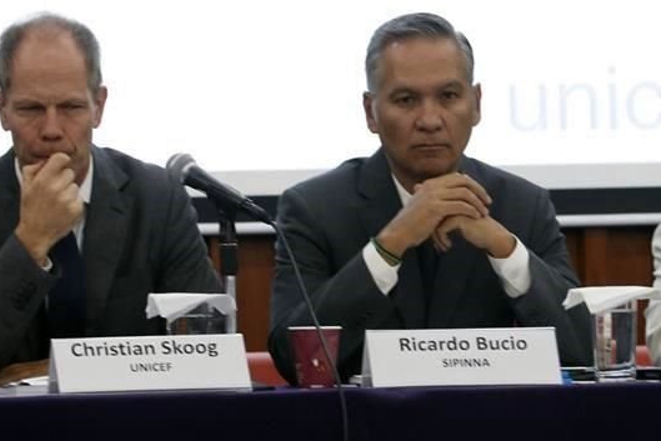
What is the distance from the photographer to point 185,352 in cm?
410

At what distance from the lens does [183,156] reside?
4.61 meters

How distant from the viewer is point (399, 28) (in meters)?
5.91

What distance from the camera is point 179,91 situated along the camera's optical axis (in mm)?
8086

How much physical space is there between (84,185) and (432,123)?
67cm

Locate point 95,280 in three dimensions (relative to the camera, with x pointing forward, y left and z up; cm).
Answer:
(577, 42, -11)

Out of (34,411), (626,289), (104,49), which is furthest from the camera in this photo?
(104,49)

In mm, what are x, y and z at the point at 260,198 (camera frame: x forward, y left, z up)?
(8117, 177, 57)

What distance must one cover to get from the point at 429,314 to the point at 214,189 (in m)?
1.37

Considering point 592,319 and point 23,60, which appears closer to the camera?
point 592,319

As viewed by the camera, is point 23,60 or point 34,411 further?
point 23,60

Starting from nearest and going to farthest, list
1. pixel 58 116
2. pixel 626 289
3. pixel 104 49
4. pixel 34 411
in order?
pixel 34 411 → pixel 626 289 → pixel 58 116 → pixel 104 49

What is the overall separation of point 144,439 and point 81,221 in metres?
2.01

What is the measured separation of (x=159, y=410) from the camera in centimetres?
393

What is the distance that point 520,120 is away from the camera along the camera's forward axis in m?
8.20

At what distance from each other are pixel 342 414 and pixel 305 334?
0.43 meters

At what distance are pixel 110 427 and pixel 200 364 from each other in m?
0.22

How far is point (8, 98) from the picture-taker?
226 inches

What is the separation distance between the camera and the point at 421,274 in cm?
584

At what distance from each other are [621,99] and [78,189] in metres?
2.72

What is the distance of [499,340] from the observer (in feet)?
13.7

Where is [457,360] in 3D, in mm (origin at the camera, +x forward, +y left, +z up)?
(4136, -164, -180)

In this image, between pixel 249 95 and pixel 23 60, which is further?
pixel 249 95
